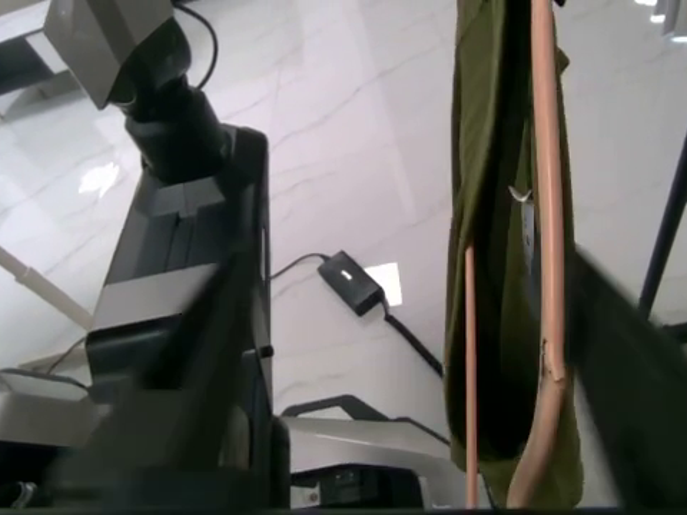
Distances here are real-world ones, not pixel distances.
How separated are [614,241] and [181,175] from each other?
3.624 ft

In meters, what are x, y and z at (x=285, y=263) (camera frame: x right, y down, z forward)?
(-0.179, 0.020, 1.465)

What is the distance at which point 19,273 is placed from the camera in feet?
3.97

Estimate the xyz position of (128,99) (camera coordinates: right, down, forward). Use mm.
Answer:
(-196, -144, 429)

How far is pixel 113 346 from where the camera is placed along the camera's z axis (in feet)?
1.27

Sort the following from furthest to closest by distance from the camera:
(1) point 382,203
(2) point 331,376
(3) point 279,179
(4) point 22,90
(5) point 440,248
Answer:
(4) point 22,90 → (3) point 279,179 → (1) point 382,203 → (5) point 440,248 → (2) point 331,376

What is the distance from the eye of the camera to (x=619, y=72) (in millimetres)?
1582

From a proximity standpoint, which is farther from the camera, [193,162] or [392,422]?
[392,422]

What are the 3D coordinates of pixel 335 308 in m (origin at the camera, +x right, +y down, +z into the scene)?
(-0.020, 0.142, 1.299)

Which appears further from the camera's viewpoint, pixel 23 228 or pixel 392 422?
pixel 23 228

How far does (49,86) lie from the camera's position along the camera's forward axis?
3.36m

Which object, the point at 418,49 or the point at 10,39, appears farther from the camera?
the point at 10,39

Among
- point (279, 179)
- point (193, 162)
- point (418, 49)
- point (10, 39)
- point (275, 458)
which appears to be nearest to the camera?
point (275, 458)

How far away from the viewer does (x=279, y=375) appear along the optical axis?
120.8 centimetres

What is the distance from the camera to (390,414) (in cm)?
105.6

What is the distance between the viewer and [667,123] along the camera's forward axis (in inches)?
53.47

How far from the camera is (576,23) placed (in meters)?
1.87

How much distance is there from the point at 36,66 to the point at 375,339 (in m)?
3.18

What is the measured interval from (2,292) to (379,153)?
1590 mm

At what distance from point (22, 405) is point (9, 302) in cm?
183.8

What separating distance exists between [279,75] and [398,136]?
93.0 cm

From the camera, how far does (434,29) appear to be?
7.212 ft

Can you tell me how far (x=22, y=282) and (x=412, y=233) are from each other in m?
1.06
